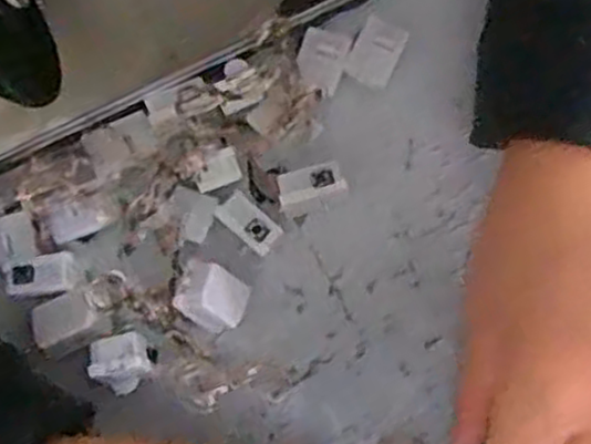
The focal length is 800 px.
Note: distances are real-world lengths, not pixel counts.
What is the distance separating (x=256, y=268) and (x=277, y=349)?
0.032m

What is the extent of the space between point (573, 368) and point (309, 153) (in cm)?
14.2

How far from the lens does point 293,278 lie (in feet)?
1.052

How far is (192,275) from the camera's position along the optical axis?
0.994ft

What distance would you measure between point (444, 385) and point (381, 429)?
0.029 m

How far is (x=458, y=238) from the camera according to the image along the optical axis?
0.317 meters

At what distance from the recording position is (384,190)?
12.68 inches

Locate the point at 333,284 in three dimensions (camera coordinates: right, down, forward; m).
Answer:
(0.015, 0.024, 0.319)

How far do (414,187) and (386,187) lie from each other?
11 millimetres

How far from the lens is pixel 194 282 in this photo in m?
0.301

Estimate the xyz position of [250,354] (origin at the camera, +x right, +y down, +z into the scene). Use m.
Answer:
(-0.017, 0.050, 0.316)

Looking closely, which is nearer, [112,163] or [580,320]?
[580,320]

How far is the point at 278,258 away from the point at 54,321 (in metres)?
0.087

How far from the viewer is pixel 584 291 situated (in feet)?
0.735

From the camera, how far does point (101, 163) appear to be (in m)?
0.323

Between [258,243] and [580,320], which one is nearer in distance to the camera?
[580,320]

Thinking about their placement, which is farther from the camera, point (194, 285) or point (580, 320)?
point (194, 285)

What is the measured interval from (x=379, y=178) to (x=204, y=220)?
0.071m

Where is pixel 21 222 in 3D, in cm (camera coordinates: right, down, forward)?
(-10.6, -0.1, 32.5)

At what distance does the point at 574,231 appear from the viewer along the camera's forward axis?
0.229m

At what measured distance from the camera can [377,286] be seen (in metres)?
0.318
